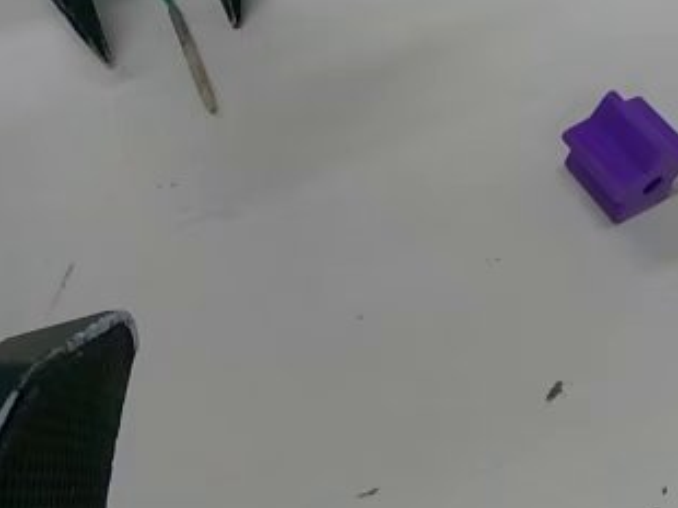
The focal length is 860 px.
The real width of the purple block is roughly 3.2 cm.
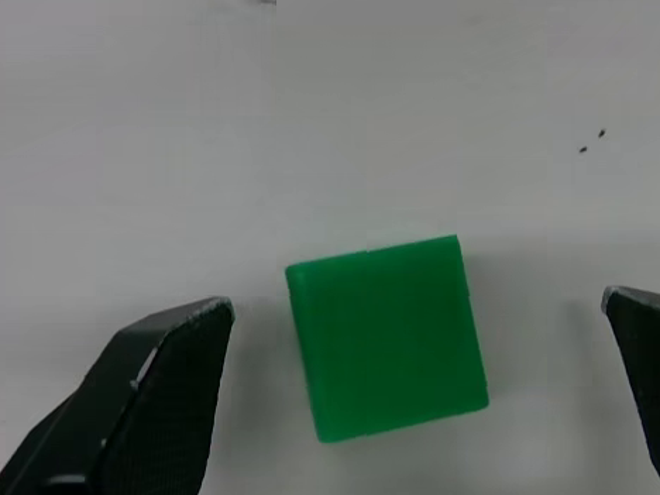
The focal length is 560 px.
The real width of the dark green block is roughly 2.9 cm.
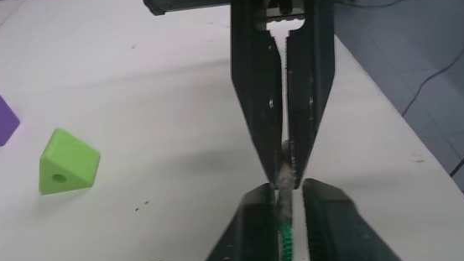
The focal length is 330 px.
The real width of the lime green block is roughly 3.5 cm.
